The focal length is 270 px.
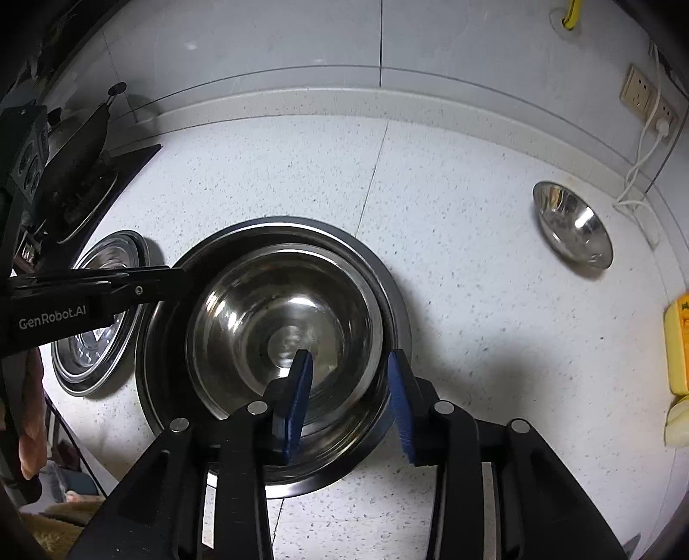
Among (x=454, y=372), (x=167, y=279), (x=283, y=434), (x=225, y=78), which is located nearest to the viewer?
(x=283, y=434)

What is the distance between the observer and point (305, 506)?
13.2 centimetres

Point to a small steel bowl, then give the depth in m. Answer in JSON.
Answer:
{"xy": [570, 224], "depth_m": 0.231}

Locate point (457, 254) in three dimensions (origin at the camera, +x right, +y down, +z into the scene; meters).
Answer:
(0.100, -0.033, 0.223)

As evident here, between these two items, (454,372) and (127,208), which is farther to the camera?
(127,208)

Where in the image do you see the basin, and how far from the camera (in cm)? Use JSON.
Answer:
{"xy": [395, 302], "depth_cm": 15.7}

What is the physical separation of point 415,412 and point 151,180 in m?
0.47

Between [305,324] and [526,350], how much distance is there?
0.18 metres

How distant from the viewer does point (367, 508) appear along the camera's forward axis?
0.428 ft

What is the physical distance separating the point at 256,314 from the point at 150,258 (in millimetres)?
170

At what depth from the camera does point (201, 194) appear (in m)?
0.28

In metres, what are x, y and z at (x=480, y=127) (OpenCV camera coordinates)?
(0.208, -0.252, 0.314)

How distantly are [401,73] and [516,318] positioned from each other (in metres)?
0.36

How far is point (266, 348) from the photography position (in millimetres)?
183

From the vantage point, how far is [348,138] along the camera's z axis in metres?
0.32

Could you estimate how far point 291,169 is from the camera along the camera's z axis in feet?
0.95

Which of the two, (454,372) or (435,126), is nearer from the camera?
(454,372)

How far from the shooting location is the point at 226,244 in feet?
0.58

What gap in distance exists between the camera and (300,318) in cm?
19.0
